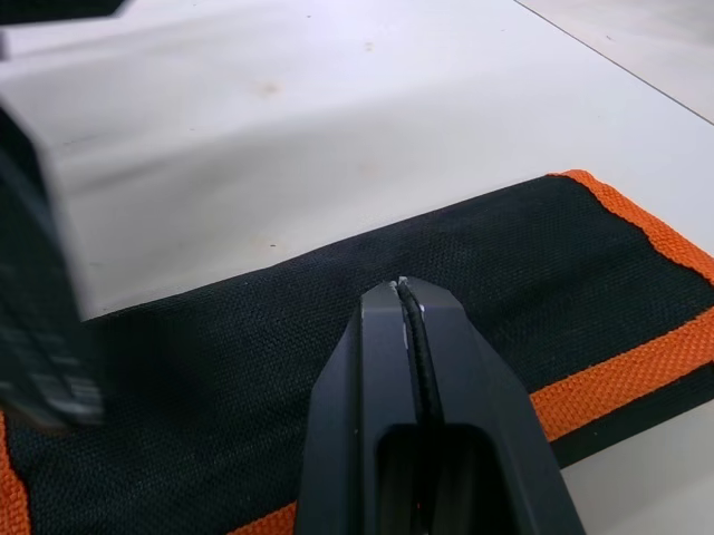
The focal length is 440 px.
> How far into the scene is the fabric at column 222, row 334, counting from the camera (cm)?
10.4 cm.
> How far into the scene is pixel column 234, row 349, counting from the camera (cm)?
10.2 cm.
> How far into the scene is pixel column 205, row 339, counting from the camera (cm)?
10.3 cm.
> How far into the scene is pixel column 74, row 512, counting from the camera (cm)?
8.1 cm.
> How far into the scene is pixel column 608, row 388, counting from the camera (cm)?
9.8 cm.
